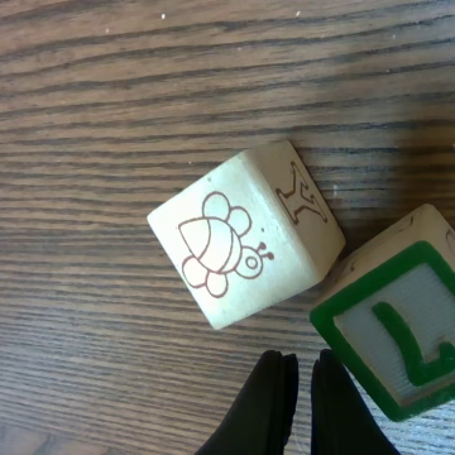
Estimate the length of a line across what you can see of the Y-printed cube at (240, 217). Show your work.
Real size ≈ 3.0 cm
Edges: (212, 171), (288, 297)
Size in the image = √((288 - 212)² + (297 - 171)²) = 147 px
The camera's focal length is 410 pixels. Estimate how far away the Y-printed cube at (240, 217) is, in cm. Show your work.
Distance = focal length · real size / size in the image = 410 · 3.0 / 147 = 8.4 cm
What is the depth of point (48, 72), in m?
0.126
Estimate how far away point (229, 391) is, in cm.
13.5
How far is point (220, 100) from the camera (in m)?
0.110
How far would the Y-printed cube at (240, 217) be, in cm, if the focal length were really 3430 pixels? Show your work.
Distance = focal length · real size / size in the image = 3430 · 3.0 / 147 = 70.0 cm
